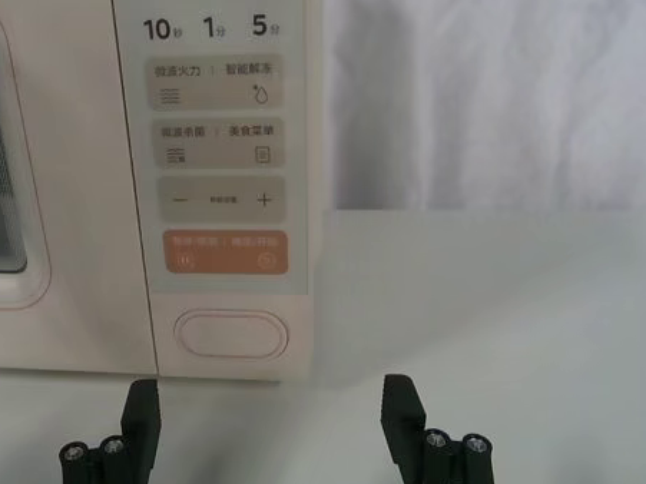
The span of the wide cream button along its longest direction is 5.7 cm.
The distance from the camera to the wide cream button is 28.5 cm.
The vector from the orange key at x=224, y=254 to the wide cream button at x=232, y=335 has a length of 4.6 cm.
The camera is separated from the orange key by 26.7 cm.
